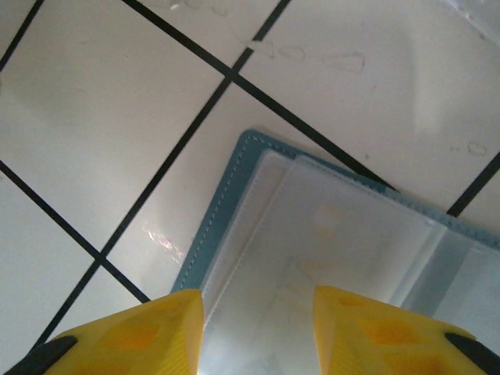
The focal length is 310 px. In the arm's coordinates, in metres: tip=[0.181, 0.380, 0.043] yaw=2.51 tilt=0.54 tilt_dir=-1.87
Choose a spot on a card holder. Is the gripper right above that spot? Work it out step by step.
Card holder: at (312, 234)
Where the gripper would land: (267, 286)
Offset right in the image ≈ 0.017 m
Offset up in the image ≈ 0.019 m
Image right, in the arm's axes = (cos(yaw), sin(yaw)) = (cos(2.51), sin(2.51)) = (-0.807, 0.590)
Image up, in the arm's axes = (-sin(yaw), cos(yaw)) = (-0.590, -0.807)
Move = offset right × image right + offset up × image up = 0.017 × (-0.807, 0.590) + 0.019 × (-0.590, -0.807) = (-0.025, -0.005) m
Goal = tip + move = (0.181, 0.380) + (-0.025, -0.005) = (0.156, 0.375) m
Length of the move = √((-0.025)² + (-0.005)²) = 0.025 m
Lined up (within 0.02 m)? 0.025 ≥ 0.02, so no
